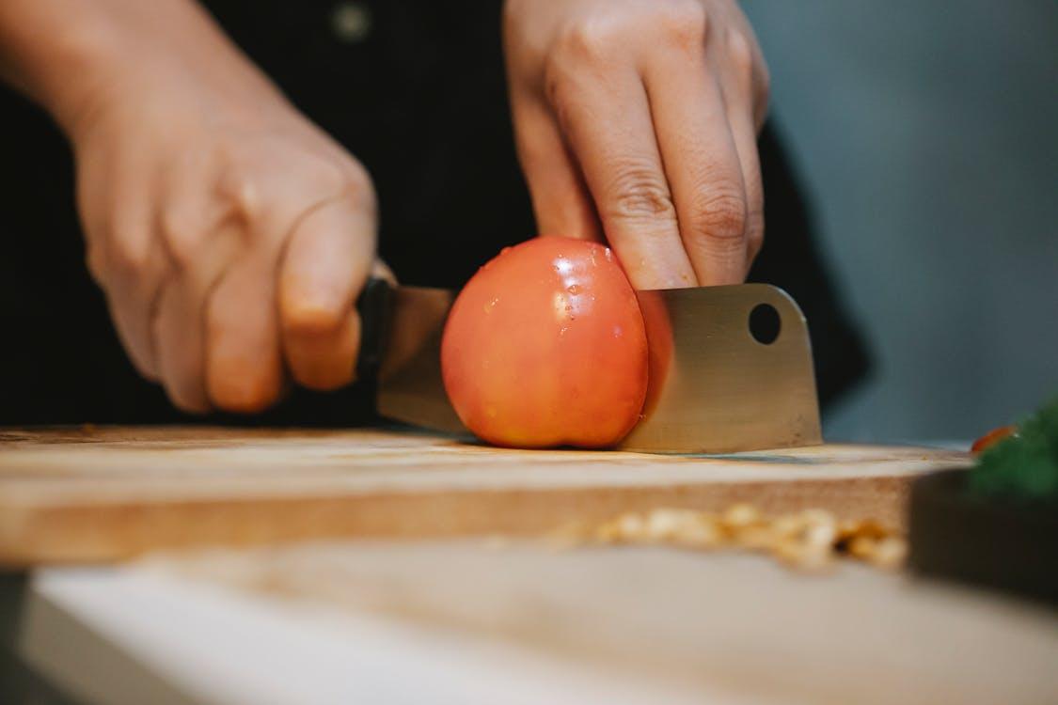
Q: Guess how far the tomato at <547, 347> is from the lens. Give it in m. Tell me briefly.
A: Roughly 0.494 meters from the viewpoint.
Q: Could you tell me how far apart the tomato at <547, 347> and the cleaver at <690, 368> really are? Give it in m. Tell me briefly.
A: It's about 0.051 meters.
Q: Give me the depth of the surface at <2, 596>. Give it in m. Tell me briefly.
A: 0.360 meters from the camera.
